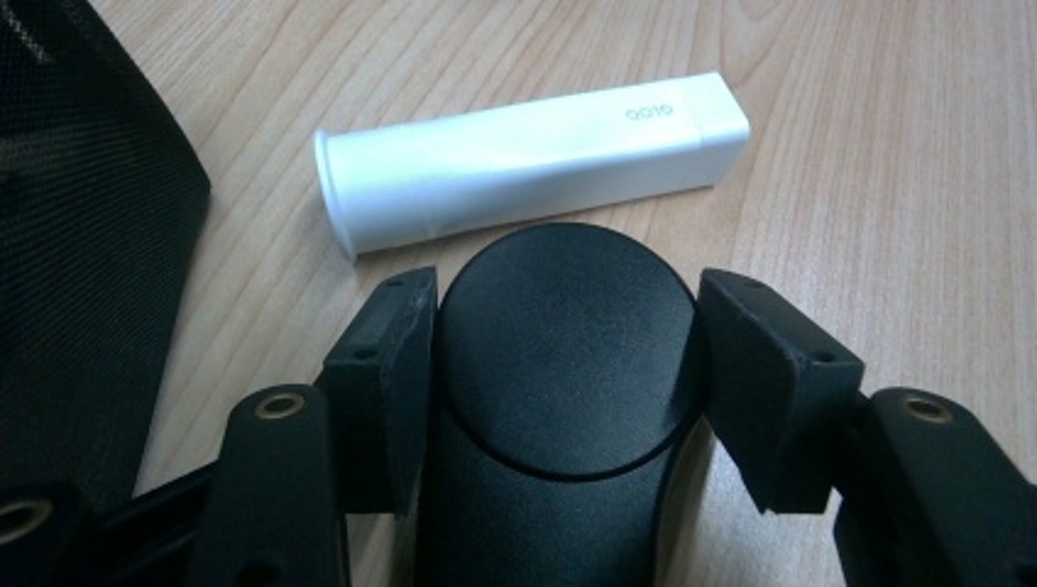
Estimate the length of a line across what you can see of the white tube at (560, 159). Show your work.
Physical size ≈ 8.8 cm
Endpoints: (323, 195), (749, 132)
Apparent size = √((749 - 323)² + (195 - 132)²) = 431 px
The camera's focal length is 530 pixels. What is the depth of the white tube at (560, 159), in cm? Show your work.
Distance from the camera = focal length × physical size / apparent size = 530 × 8.8 / 431 = 10.8 cm
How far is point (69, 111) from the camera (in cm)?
7.8
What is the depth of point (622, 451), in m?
0.080
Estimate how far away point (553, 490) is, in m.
0.078
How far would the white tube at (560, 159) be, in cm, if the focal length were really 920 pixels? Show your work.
Distance from the camera = focal length × physical size / apparent size = 920 × 8.8 / 431 = 18.8 cm
